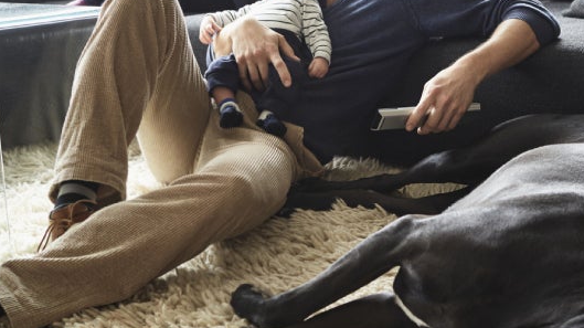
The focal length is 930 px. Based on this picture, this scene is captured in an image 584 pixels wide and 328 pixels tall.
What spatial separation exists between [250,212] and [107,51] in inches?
17.3

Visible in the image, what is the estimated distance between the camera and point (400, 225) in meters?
1.46

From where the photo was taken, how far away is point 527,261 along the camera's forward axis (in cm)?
134

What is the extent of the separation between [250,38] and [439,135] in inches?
22.6

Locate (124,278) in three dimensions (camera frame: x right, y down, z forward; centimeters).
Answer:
(-29, 20, 168)

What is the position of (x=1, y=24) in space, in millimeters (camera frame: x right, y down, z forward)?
(-660, -319, 2160)

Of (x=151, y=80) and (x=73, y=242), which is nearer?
(x=73, y=242)

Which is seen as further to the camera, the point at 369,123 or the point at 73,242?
the point at 369,123

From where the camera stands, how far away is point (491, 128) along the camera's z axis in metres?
2.23

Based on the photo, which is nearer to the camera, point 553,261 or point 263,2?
point 553,261

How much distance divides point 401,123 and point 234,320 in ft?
2.06

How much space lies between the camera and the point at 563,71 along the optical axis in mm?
2123

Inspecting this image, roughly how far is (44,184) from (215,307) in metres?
0.99

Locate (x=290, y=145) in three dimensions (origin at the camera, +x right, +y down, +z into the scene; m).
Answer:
(0.00, -0.04, 2.12)

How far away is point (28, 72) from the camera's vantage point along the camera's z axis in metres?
2.53

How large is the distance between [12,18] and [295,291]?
113cm

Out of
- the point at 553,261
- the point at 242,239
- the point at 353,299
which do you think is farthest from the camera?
the point at 242,239

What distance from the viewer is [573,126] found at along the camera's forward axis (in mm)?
1938

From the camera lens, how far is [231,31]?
211cm

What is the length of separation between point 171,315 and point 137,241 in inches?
5.8

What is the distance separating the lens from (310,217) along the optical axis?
206 cm

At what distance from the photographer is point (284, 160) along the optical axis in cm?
197

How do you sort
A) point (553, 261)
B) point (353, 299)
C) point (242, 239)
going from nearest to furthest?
point (553, 261) → point (353, 299) → point (242, 239)
